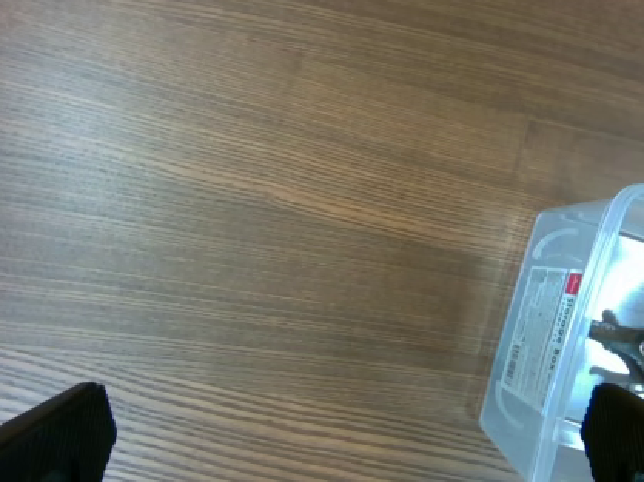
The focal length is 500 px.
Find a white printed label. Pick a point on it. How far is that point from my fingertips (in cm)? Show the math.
Where the fingertips would meet: pixel (347, 407), depth ≈ 9.5 cm
White printed label: pixel (547, 296), depth ≈ 29.5 cm
Ahead = object depth - fingertip depth = 29.5 - 9.5 = 20.0 cm
Right of the fingertips ≈ 11.7 cm
Down from the fingertips ≈ 0.5 cm
Distance = √(ahead² + right² + down²) = √(20.0² + 11.7² + 0.5²) = 23.2 cm
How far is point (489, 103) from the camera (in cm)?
34.8
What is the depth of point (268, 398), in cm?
32.6
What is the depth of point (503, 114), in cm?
34.9
